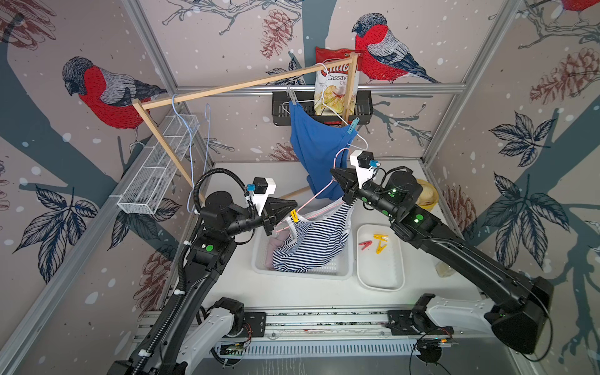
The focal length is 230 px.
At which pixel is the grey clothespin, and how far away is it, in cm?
(291, 92), 79.6 cm
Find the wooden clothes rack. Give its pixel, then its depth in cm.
(140, 105), 53.1 cm
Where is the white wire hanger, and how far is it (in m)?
(322, 100), 0.914 m
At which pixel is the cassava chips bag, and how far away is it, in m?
(331, 85), 0.870 m
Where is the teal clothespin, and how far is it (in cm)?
(352, 127), 71.7 cm
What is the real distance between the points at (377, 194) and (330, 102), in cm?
48.5
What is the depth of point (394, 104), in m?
1.06
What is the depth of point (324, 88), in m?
0.88
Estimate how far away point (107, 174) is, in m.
0.65
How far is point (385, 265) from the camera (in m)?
0.89
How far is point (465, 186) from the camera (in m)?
0.98
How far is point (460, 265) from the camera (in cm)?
45.6
